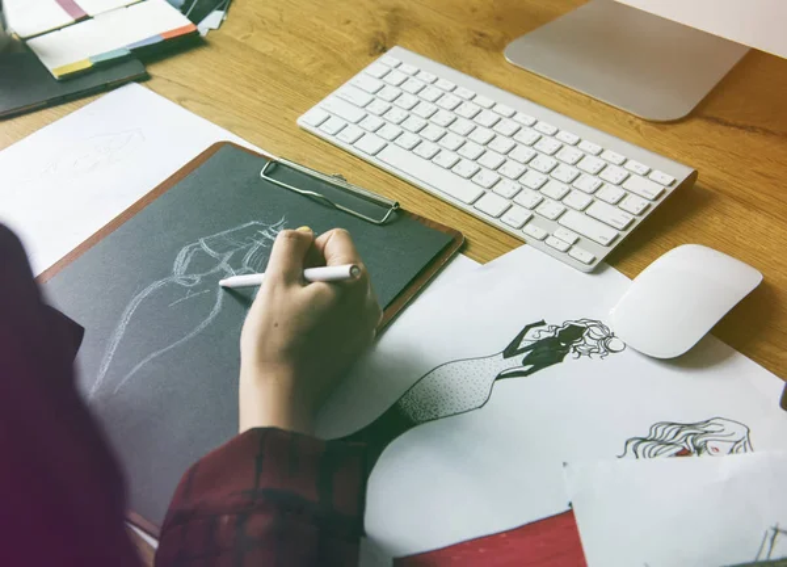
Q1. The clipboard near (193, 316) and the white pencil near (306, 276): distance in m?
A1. 0.092 m

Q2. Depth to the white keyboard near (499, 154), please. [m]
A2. 0.851 m

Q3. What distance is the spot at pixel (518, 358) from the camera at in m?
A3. 0.734 m

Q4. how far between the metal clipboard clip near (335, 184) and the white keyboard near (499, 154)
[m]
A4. 0.133 m

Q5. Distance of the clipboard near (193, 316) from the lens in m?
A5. 0.767 m

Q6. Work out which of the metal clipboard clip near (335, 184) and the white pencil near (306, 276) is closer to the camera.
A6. The white pencil

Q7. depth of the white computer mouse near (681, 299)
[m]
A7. 0.733 m

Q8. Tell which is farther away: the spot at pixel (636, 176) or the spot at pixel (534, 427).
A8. The spot at pixel (636, 176)

